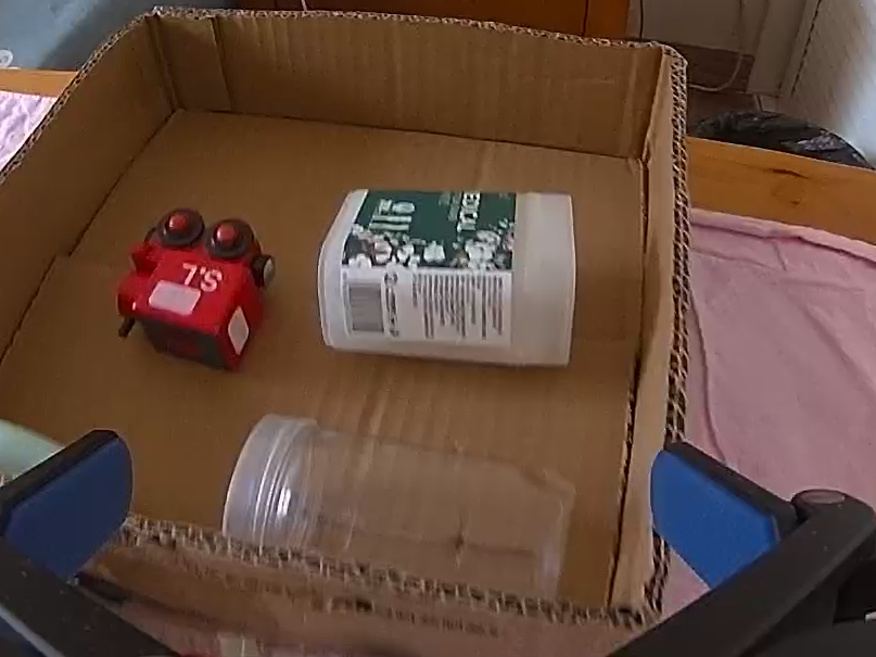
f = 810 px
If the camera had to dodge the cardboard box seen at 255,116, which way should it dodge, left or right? right
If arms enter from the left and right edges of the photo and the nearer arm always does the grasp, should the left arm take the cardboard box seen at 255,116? yes
